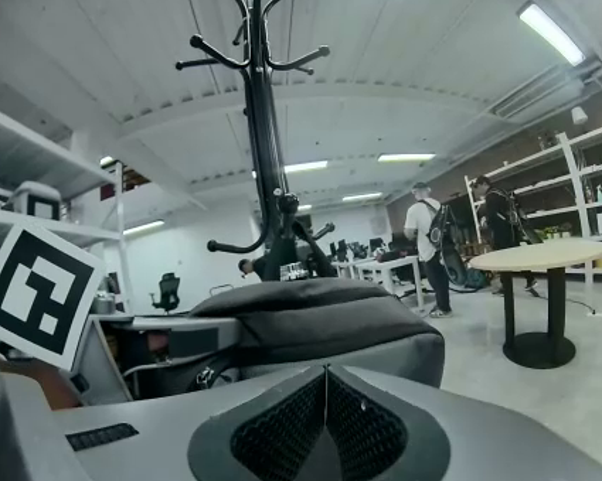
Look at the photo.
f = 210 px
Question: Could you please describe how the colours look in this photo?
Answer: The colours look muted and greyish, with a slight cool tint.

Question: Give me the depth of the coat rack at 265,129. (Unit: metres) A rough figure will do.
Answer: 0.3

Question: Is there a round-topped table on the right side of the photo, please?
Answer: Yes, there is.

Question: Calculate the distance from the spot at 397,149 to the coat rack at 265,129. (Unit: metres) A rough figure will do.
Answer: 4.3

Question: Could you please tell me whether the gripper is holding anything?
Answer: The gripper does not appear to be holding anything.

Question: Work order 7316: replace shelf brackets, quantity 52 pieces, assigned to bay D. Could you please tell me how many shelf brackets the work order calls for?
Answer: 52 pieces

